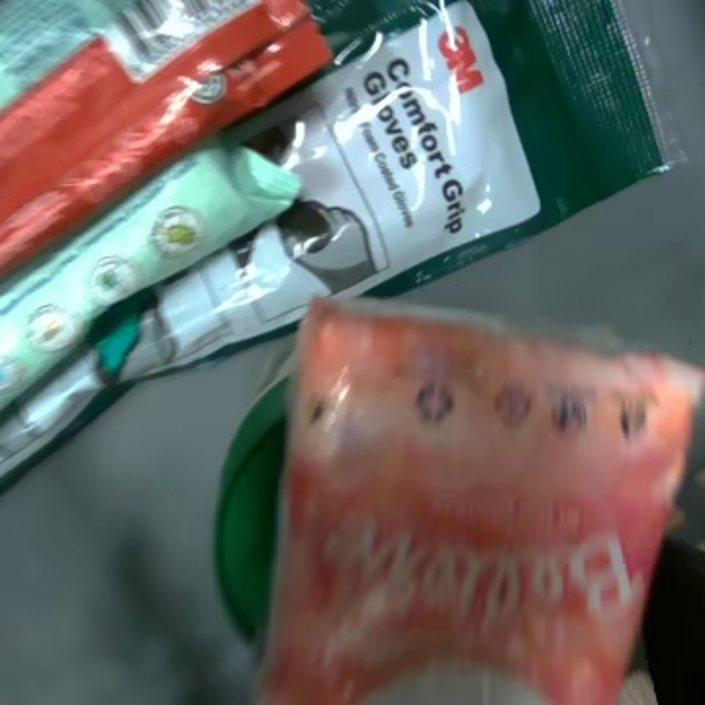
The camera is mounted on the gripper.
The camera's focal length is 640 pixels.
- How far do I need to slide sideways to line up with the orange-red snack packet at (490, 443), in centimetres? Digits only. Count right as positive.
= 2.2
